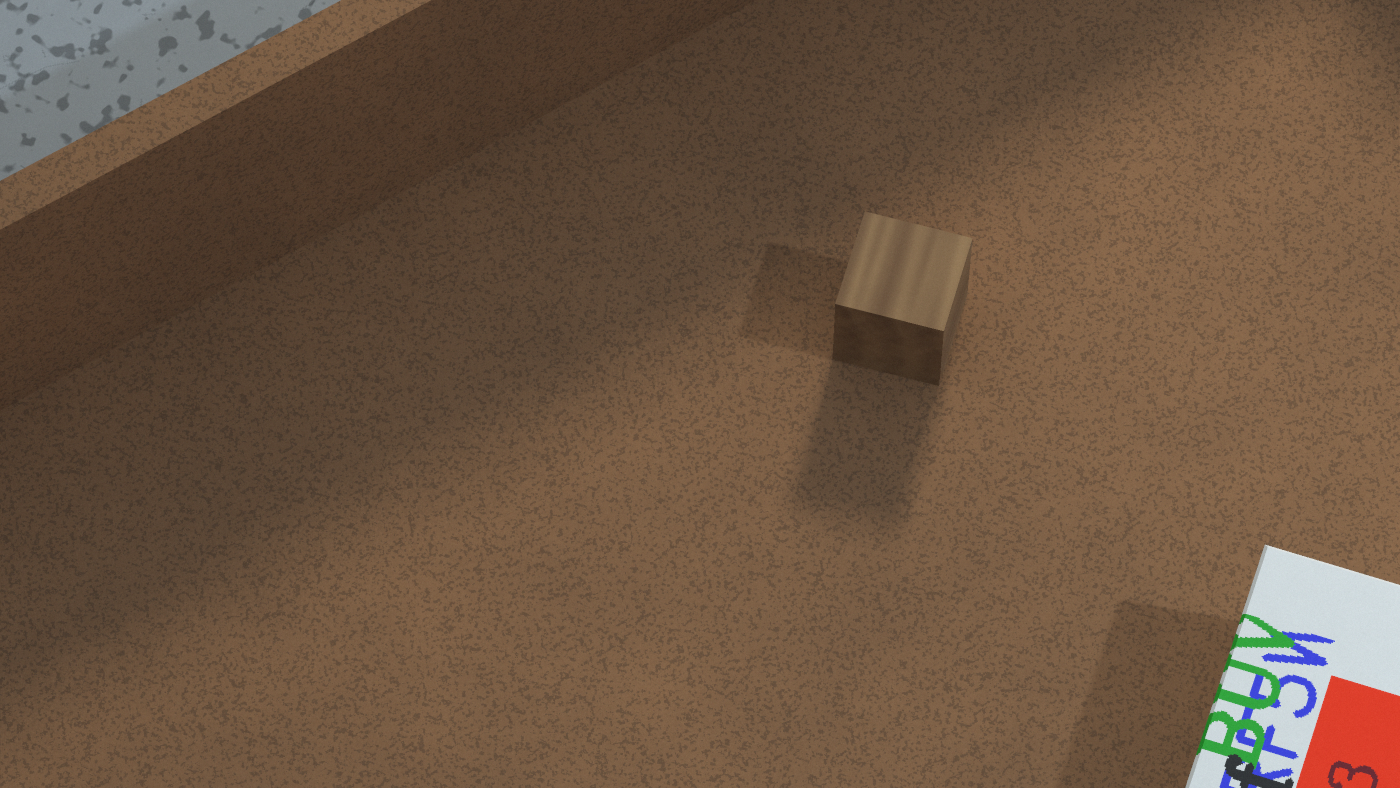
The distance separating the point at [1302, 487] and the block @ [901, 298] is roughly 10.1 cm.
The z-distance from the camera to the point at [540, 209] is 122.9 cm.
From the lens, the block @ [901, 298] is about 118.8 cm away.
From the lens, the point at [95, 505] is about 119.0 cm away.
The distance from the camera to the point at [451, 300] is 121.7 cm.
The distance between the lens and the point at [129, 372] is 120.7 cm.
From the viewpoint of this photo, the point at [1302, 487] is 119.3 cm away.
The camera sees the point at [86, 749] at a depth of 116.1 cm.
